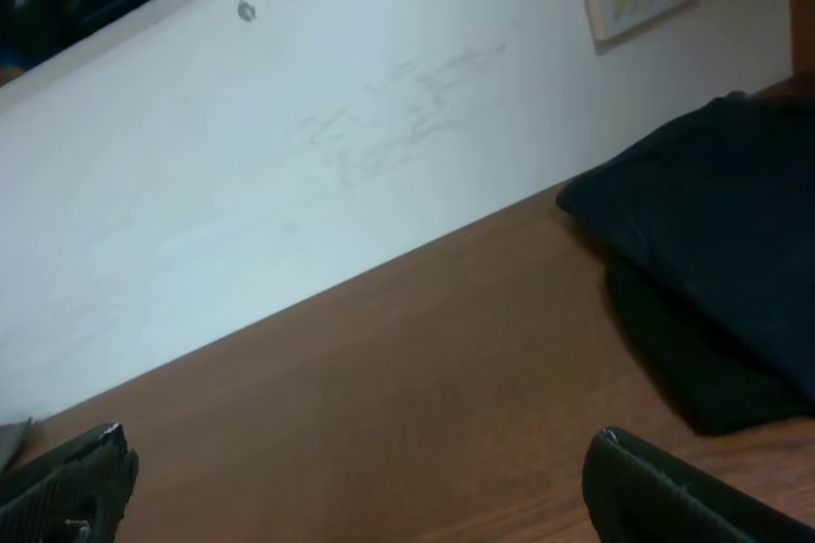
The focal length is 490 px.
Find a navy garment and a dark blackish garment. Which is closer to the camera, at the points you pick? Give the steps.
Navy garment: at (716, 202), depth: about 39.8 cm
Dark blackish garment: at (726, 392), depth: about 27.6 cm
Depths: 27.6 < 39.8
Closer to the camera: dark blackish garment
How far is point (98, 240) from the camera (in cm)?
61.6
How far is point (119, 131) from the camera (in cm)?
56.4
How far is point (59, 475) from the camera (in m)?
0.073
